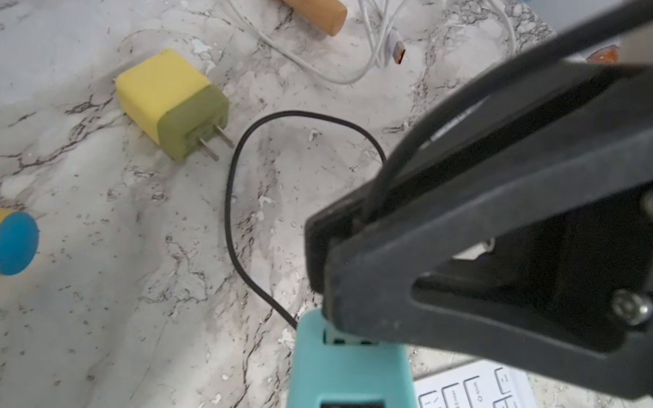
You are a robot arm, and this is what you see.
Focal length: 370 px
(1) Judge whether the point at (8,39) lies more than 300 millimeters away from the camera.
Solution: nope
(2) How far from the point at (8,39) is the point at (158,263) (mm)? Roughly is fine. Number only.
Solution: 143
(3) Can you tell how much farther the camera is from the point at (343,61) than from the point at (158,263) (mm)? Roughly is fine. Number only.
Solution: 104
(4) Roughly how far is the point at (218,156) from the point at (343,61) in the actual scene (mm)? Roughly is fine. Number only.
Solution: 129
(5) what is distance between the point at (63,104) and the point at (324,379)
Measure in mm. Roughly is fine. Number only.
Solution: 215
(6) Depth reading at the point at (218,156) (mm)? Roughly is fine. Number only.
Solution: 227
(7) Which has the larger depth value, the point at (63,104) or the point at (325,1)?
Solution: point at (325,1)
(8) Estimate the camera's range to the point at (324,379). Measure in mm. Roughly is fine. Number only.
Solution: 71
